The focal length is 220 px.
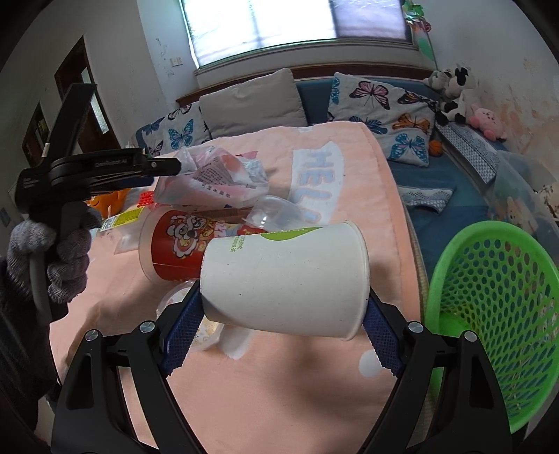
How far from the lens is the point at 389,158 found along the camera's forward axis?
873 millimetres

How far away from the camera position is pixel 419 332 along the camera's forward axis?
2.45 inches

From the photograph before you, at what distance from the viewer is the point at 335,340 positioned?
6.08 inches

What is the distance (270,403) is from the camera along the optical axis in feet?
0.404

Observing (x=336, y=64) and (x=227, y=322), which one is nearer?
(x=227, y=322)

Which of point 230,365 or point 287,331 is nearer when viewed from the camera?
point 287,331

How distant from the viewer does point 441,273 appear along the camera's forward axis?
0.162 m

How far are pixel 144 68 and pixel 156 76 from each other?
15.2cm

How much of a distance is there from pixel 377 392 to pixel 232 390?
11.5 centimetres

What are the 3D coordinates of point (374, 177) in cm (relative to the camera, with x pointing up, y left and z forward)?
(7.3, -14.2, 30.1)

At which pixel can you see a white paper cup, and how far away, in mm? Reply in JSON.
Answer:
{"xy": [287, 276], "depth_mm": 94}

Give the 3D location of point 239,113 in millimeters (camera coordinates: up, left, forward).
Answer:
(625, 236, 1073)

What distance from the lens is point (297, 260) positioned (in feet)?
0.319

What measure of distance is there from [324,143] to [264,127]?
2.549 ft

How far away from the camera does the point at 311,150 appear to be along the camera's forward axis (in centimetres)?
40.7

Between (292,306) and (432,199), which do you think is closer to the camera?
(292,306)

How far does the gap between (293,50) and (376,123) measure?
113.4cm

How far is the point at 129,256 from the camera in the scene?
0.283m
